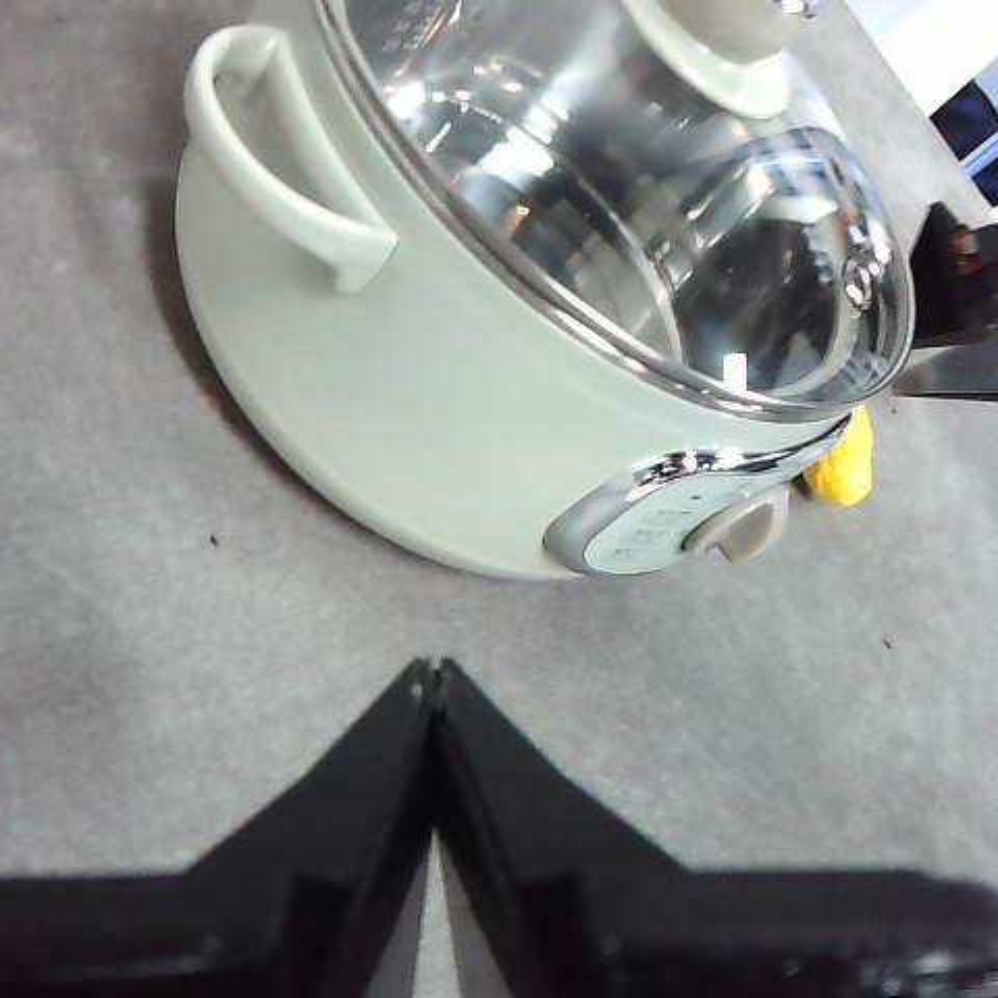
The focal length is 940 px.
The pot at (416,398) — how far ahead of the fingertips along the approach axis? 0.15 m or so.
